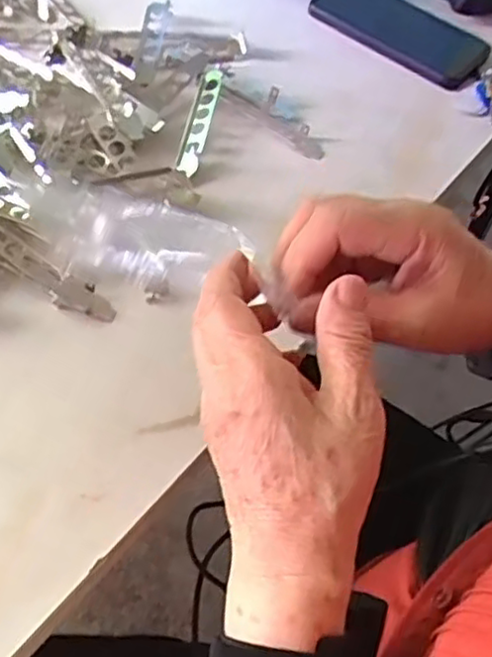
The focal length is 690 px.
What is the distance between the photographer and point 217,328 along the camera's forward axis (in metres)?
0.308

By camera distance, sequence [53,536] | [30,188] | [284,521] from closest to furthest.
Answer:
[284,521], [53,536], [30,188]

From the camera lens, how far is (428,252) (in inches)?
13.02

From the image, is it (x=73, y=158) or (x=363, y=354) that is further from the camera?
(x=73, y=158)

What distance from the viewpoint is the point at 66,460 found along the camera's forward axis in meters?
0.398

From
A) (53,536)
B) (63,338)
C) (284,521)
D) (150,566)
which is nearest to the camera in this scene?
(284,521)

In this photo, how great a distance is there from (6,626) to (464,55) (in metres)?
0.620

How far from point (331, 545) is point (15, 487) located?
0.201 metres

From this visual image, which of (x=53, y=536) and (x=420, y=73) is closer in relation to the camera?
(x=53, y=536)

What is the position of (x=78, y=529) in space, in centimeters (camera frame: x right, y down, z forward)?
(-9.4, 11.3, 38.1)

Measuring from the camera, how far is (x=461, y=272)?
0.338 m

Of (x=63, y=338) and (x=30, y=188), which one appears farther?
(x=30, y=188)

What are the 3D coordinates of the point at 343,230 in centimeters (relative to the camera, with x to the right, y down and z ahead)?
(4.5, -4.5, 32.2)

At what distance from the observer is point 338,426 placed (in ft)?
0.928

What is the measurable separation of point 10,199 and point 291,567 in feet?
1.113

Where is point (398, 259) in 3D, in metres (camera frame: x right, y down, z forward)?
(0.074, -0.033, 0.340)

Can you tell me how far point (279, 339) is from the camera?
1.237ft

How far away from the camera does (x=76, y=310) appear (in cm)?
45.9

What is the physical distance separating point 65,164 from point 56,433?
20.6cm

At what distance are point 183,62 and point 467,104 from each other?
242 mm

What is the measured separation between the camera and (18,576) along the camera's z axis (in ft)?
1.193

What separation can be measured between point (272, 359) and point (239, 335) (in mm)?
18

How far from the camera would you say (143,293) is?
46.4 cm
